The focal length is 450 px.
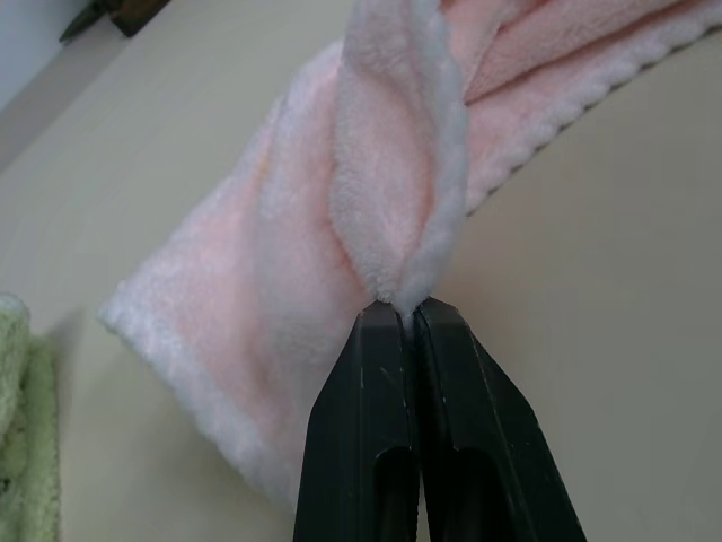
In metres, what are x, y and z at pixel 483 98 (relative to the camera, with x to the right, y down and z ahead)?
(0.037, -0.052, 0.133)

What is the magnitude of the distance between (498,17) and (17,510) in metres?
0.222

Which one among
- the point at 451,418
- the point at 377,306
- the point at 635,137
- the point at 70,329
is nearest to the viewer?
the point at 451,418

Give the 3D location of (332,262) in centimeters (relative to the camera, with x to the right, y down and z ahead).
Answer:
(-0.7, -0.2, 10.8)

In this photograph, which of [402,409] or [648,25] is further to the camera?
[648,25]

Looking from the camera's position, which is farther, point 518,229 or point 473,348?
point 518,229

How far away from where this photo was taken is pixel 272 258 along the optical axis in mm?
122

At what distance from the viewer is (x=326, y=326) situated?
0.341 ft

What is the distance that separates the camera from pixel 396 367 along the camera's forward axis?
6.9cm

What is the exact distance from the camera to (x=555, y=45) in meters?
0.129

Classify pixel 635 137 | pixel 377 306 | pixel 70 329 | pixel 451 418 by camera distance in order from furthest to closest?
1. pixel 70 329
2. pixel 635 137
3. pixel 377 306
4. pixel 451 418

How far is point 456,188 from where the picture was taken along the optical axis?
10.4 centimetres

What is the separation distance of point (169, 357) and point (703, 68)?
0.555ft

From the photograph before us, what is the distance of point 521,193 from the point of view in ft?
0.399

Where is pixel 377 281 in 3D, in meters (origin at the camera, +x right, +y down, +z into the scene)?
(0.003, 0.002, 0.093)

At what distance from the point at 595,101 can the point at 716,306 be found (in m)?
0.068

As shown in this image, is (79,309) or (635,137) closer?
(635,137)

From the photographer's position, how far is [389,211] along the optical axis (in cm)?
10.0

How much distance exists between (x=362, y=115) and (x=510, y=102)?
54 millimetres

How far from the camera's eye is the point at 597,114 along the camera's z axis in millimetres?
125

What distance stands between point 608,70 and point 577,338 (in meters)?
0.081

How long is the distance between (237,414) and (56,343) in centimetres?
14.3

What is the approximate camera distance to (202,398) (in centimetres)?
12.2
